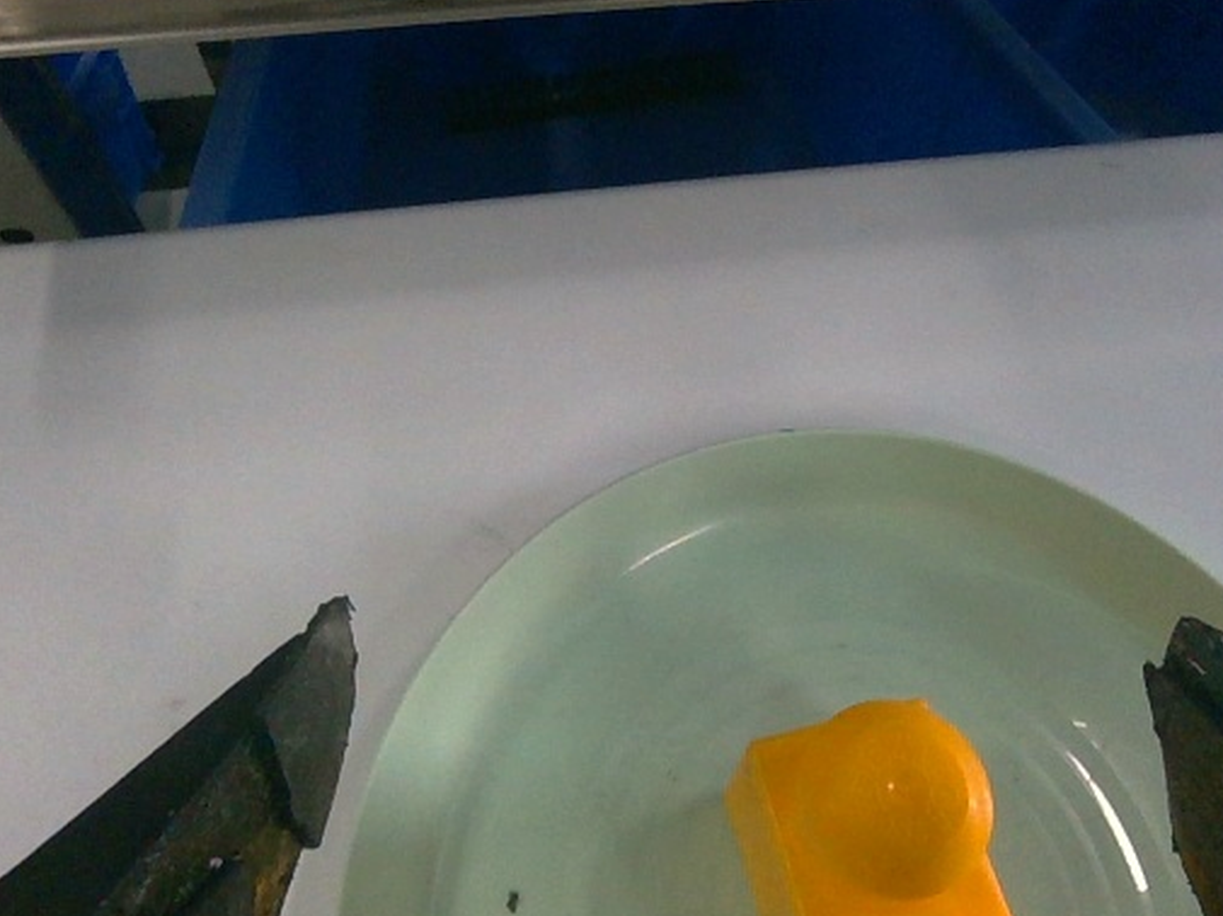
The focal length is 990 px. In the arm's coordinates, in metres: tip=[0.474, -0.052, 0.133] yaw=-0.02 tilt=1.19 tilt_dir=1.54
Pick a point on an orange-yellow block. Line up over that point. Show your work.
Orange-yellow block: pixel (863, 810)
Spot straight below the gripper: (710, 895)
Error right in the picture ≈ 0.019 m
Error up in the picture ≈ -0.002 m
Picture right, in the arm's axes = (cos(yaw), sin(yaw)) = (cos(-0.02), sin(-0.02)) = (1.000, -0.020)
Picture up, in the arm's axes = (-sin(yaw), cos(yaw)) = (0.020, 1.000)
Move = error right × picture right + error up × picture up = 0.019 × (1.000, -0.020) + (-0.002) × (0.020, 1.000) = (0.019, -0.002) m
Target = tip + move = (0.474, -0.052) + (0.019, -0.002) = (0.493, -0.054) m
Length of the move = √(0.019² + (-0.002)²) = 0.019 m
Lined up before the move (within 0.02 m)? 0.019 < 0.02, so yes
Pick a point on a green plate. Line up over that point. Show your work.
Green plate: pixel (761, 585)
Spot straight below the gripper: (710, 895)
Error right in the picture ≈ 0.014 m
Error up in the picture ≈ 0.060 m
Picture right, in the arm's axes = (cos(yaw), sin(yaw)) = (cos(-0.02), sin(-0.02)) = (1.000, -0.020)
Picture up, in the arm's axes = (-sin(yaw), cos(yaw)) = (0.020, 1.000)
Move = error right × picture right + error up × picture up = 0.014 × (1.000, -0.020) + 0.060 × (0.020, 1.000) = (0.015, 0.060) m
Target = tip + move = (0.474, -0.052) + (0.015, 0.060) = (0.489, 0.008) m
Length of the move = √(0.015² + 0.060²) = 0.062 m
Lined up before the move (within 0.02 m)? 0.062 ≥ 0.02, so no
